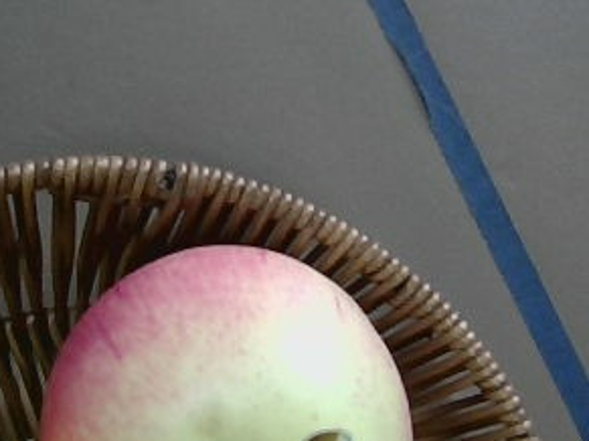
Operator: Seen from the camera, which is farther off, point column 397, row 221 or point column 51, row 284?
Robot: point column 397, row 221
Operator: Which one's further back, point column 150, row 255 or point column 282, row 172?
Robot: point column 282, row 172
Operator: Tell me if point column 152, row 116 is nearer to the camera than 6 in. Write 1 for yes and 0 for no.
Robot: 0
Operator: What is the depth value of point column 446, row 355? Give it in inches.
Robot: 9.2
